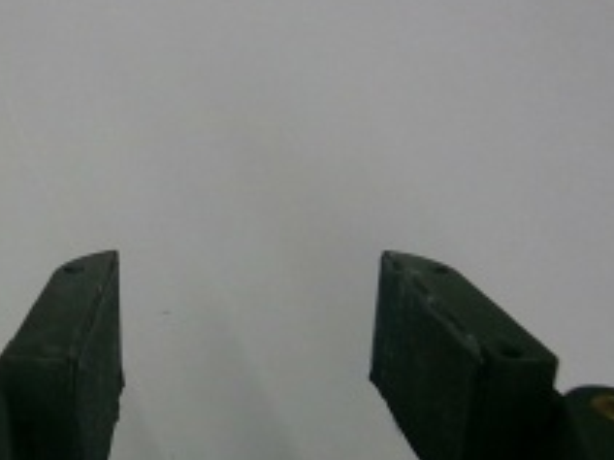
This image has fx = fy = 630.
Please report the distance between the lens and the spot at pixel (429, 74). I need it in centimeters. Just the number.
24.6
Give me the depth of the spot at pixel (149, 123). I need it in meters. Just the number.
0.214
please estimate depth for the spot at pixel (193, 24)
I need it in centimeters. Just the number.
23.5
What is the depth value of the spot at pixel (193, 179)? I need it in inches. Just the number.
8.2
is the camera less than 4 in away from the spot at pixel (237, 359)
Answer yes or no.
no
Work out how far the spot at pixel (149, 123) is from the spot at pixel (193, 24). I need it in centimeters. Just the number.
4.6
